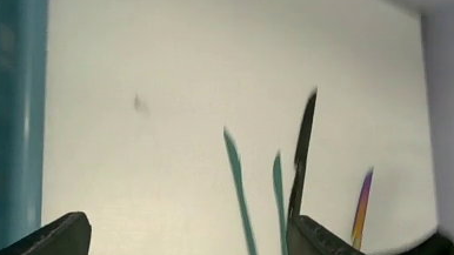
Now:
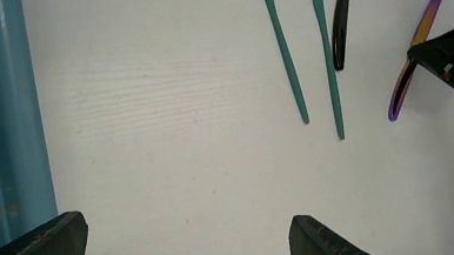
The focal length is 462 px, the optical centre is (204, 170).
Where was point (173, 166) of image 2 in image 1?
out of view
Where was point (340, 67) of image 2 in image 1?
hidden
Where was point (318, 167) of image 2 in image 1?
out of view
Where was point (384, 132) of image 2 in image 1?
out of view
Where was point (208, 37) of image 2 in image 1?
[184, 207]
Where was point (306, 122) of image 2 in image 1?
out of view
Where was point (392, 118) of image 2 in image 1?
out of view
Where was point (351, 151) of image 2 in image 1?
out of view
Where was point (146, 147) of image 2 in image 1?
out of view
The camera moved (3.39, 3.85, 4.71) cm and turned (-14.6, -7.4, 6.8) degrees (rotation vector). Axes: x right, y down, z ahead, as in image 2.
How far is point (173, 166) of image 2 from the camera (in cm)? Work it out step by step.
Match in image 1: out of view, so can't triangulate
Depth ≈ 40.7 cm
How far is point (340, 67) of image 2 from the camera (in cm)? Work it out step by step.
Match in image 1: hidden, so can't triangulate
Depth ≈ 50.2 cm
